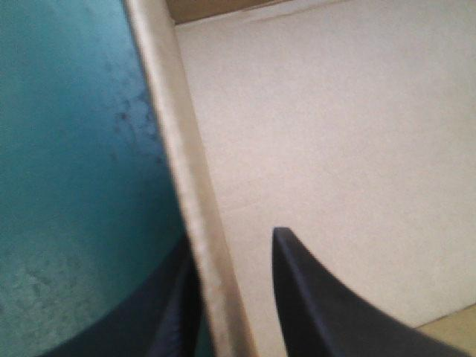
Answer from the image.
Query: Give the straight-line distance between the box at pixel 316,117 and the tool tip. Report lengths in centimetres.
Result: 8.0 cm.
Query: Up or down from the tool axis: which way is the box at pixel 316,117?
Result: Up.
